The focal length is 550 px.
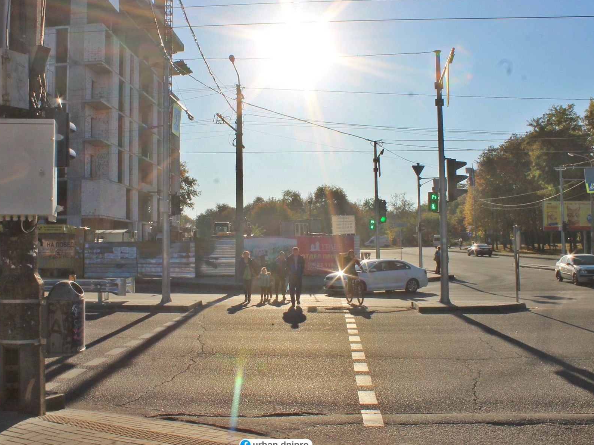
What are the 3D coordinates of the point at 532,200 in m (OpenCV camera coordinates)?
(28.96, -2.75, 69.25)

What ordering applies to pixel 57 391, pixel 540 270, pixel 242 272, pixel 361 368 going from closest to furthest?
pixel 57 391, pixel 361 368, pixel 242 272, pixel 540 270

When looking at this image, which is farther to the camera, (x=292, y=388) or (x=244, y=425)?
(x=292, y=388)

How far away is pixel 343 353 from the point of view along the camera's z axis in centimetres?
937

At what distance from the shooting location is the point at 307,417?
6090 mm

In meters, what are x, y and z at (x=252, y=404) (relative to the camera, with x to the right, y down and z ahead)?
(-0.53, 2.16, 6.54)

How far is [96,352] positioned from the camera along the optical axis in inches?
368

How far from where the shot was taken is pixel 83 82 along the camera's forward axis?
38.6 meters

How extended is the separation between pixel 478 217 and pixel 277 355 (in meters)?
70.7

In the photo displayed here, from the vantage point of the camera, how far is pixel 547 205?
58.8 metres

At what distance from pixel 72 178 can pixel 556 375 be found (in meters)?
36.7

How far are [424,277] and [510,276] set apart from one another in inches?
442

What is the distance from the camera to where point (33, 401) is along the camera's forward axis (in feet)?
16.7

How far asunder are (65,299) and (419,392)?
14.5 feet

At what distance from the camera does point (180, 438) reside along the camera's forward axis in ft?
15.8

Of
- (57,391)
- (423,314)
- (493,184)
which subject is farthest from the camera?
(493,184)

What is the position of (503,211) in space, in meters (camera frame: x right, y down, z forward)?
(26.70, -1.44, 72.72)

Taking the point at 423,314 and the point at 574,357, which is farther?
the point at 423,314

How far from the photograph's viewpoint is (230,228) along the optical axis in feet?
198

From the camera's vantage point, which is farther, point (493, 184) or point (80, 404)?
point (493, 184)

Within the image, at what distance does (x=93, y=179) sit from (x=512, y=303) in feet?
99.1

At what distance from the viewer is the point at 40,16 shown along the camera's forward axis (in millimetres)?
5583

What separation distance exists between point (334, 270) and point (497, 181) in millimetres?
49985
